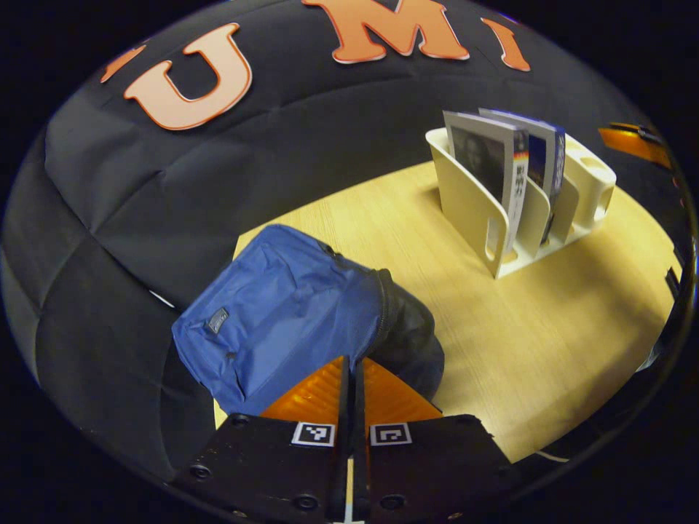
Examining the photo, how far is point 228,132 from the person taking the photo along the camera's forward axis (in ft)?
1.326

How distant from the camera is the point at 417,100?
1.371ft

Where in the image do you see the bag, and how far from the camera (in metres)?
(290, 314), 0.293 metres

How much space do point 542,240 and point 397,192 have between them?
363 millimetres

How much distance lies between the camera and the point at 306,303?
0.978 feet

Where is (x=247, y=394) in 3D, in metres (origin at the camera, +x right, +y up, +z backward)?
(-0.126, -0.184, -0.223)

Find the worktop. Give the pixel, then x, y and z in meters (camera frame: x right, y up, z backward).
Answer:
(536, 327), at (0.259, -0.100, -0.231)

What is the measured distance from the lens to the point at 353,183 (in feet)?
2.015

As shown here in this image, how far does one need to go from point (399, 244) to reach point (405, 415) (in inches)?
14.80

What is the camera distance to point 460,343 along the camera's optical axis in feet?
0.864

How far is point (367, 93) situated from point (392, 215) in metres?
0.335

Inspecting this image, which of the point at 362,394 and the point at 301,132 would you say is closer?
the point at 362,394

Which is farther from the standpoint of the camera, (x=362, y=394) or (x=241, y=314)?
(x=241, y=314)

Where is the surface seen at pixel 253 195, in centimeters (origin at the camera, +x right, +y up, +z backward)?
(-26.1, 20.9, -57.7)

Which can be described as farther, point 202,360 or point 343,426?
point 202,360

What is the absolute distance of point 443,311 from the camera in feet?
1.005

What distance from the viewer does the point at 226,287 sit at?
353 millimetres

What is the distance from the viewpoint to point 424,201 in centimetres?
49.0
